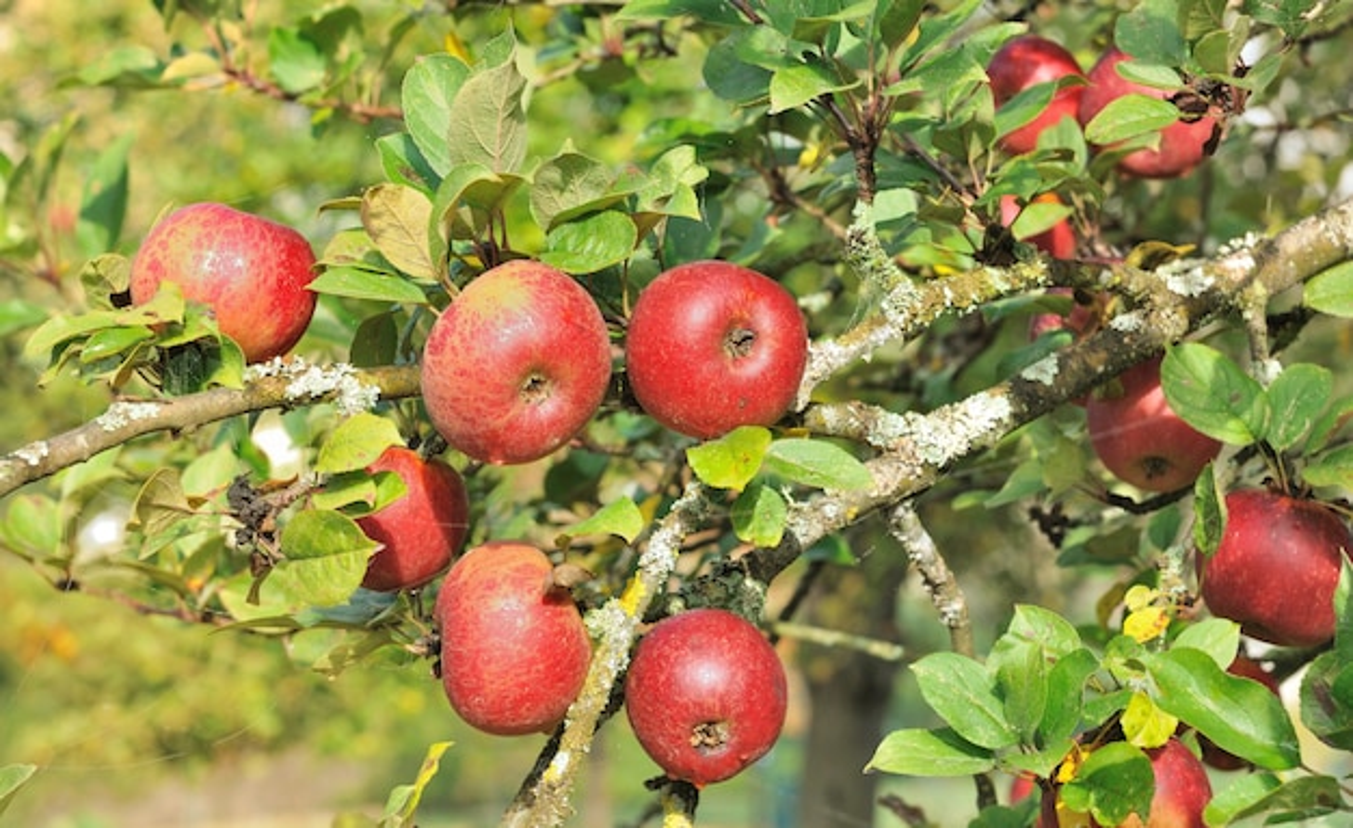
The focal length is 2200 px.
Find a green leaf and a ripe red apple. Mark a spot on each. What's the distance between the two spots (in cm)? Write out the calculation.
Green leaf: at (1224, 708), depth ≈ 79.4 cm
Ripe red apple: at (515, 364), depth ≈ 81.0 cm
Difference across the image ≈ 28.6 cm
Depth difference = 81.0 - 79.4 = 1.6 cm
Distance = √(difference across the image² + depth difference²) = √(28.6² + 1.6²) = 28.6 cm
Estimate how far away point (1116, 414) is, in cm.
103.6
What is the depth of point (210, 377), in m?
0.839
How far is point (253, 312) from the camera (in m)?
0.859
